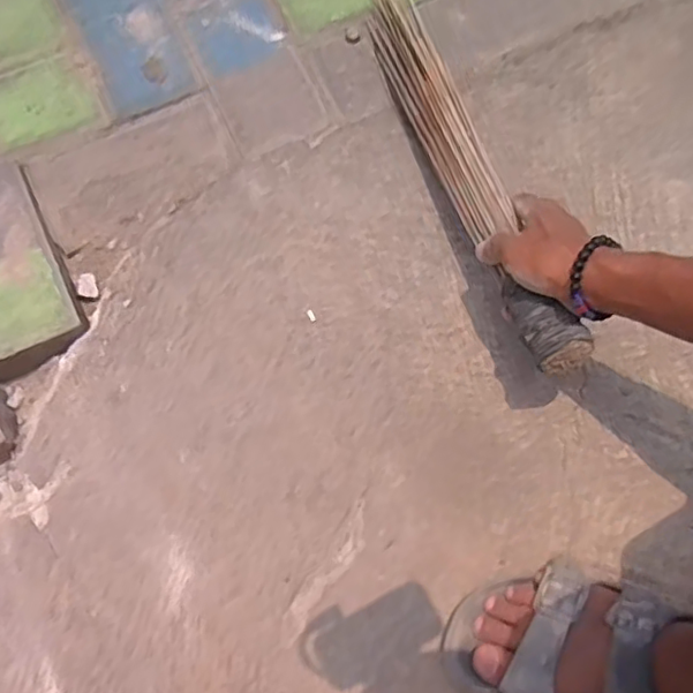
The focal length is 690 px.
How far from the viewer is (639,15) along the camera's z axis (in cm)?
76.5

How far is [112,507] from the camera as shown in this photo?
0.602 meters

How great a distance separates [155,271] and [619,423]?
0.457 metres

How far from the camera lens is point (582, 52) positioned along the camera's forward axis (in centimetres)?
74.7

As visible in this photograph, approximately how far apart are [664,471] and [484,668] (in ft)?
0.767

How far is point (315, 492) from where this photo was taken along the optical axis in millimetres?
600

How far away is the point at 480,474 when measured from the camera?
1.936 feet

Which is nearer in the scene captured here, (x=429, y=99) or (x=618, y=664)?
(x=618, y=664)

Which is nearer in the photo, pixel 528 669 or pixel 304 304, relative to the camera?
pixel 528 669

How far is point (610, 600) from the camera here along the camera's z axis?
0.518m

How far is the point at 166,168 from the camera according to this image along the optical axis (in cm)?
73.4

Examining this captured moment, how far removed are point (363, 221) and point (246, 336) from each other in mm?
162

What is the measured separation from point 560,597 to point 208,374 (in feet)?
1.190

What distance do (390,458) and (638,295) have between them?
25.2 centimetres

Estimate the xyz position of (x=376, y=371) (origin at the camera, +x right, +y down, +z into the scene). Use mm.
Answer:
(28, 25, 636)

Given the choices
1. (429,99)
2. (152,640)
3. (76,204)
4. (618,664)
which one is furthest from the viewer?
(76,204)

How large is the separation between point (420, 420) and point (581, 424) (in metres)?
0.143

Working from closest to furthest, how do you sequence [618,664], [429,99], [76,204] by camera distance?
[618,664] → [429,99] → [76,204]

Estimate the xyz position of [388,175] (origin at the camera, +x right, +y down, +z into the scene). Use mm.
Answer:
(42, -168, 706)

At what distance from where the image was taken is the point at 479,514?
0.580m

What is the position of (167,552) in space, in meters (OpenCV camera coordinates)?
(-0.154, 0.180, 0.586)

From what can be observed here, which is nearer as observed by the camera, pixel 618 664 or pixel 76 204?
pixel 618 664

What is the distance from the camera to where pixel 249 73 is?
76.1cm
